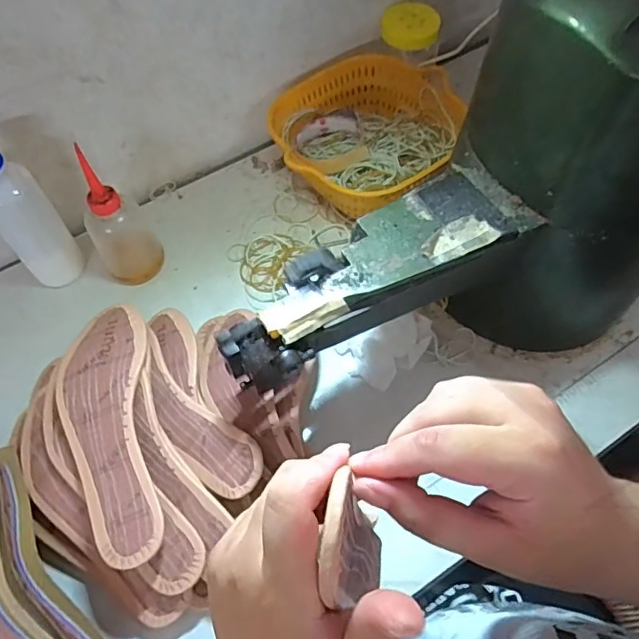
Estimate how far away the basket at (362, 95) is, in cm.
64.3
